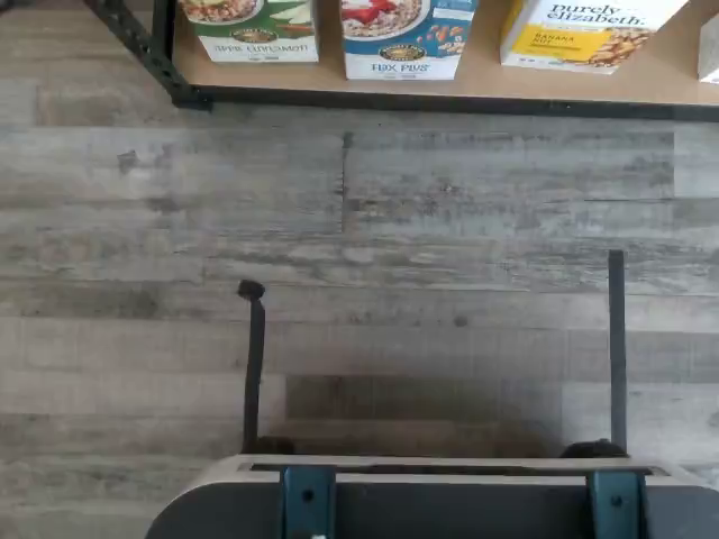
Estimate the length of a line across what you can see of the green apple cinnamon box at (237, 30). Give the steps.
Real span ≈ 12.5 cm
Endpoints: (194, 30), (315, 30)
Span in the image = 315 - 194 = 121 px
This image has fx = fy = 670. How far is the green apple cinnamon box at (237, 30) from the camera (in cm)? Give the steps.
Depth = focal length × real span / span in the image = 670 × 12.5 / 121 = 69.2 cm
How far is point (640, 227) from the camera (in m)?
0.867
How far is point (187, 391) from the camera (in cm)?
87.2
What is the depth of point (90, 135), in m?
0.882
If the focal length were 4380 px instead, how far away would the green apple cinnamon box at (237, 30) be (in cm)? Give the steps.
Depth = focal length × real span / span in the image = 4380 × 12.5 / 121 = 452.5 cm
